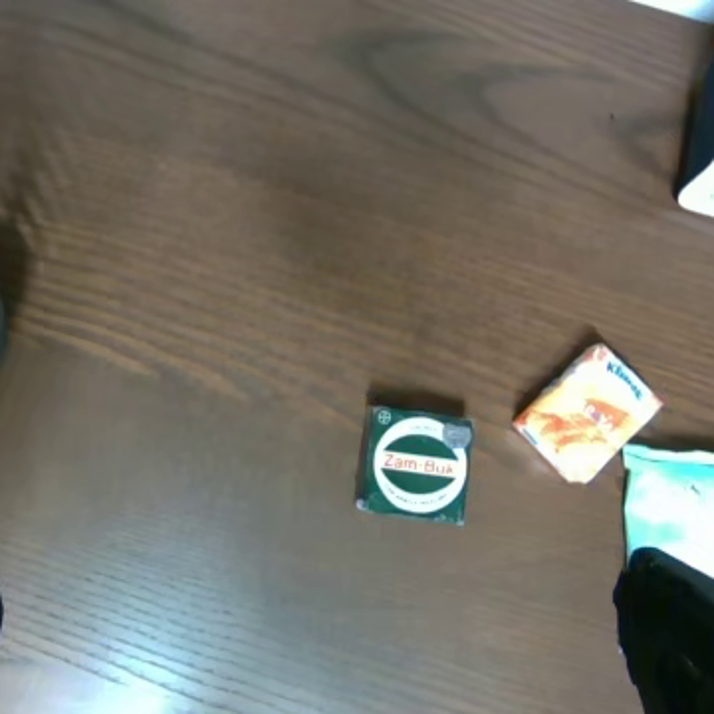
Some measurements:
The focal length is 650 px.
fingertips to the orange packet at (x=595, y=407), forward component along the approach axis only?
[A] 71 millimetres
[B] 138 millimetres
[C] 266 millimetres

C

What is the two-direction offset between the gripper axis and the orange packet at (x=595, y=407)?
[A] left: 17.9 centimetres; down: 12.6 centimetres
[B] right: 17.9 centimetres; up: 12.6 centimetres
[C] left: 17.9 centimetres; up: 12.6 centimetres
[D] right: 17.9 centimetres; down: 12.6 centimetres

D

